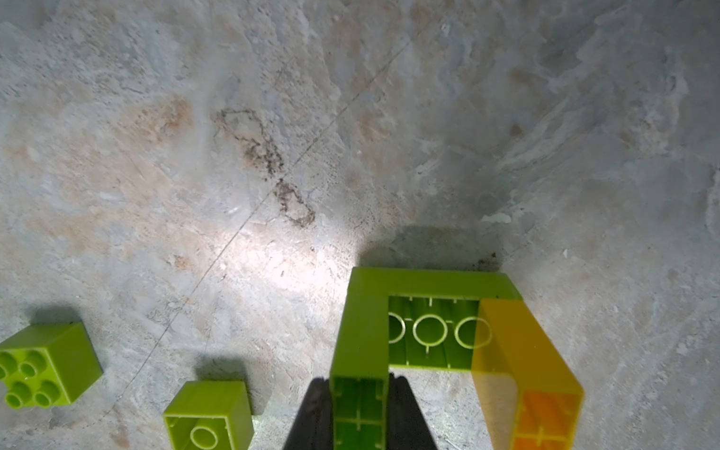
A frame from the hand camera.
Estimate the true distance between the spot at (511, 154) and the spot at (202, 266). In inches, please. I get 5.5 in.
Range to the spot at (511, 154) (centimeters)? Approximately 12.3 cm.
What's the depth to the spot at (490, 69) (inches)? Somewhere near 4.5 in.
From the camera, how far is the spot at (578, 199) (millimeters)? 127 mm from the camera.
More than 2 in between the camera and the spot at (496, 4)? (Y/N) Y
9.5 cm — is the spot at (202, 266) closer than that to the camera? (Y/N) N
